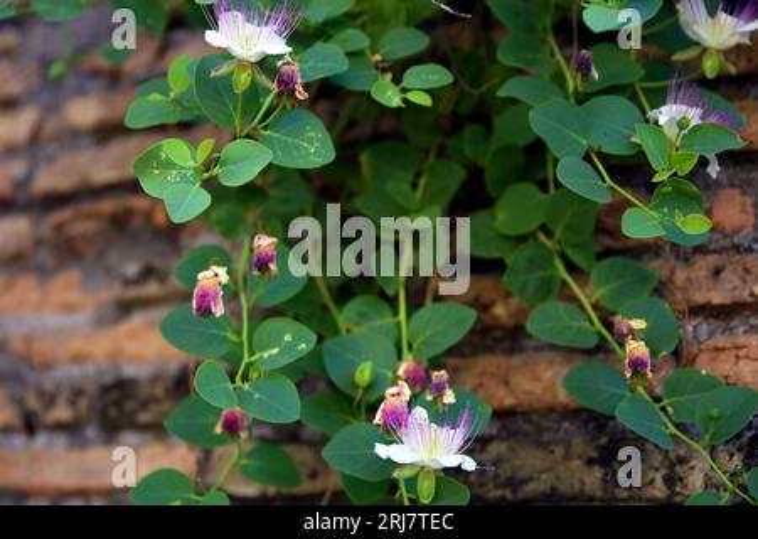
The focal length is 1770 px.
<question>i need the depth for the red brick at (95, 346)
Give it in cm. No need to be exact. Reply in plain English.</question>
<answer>Looks like 139 centimeters.</answer>
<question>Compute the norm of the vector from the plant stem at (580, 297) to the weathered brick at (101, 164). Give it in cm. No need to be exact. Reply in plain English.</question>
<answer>Close to 44 centimeters.</answer>
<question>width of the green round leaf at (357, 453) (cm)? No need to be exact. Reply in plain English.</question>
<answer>It measures about 4 centimeters.</answer>
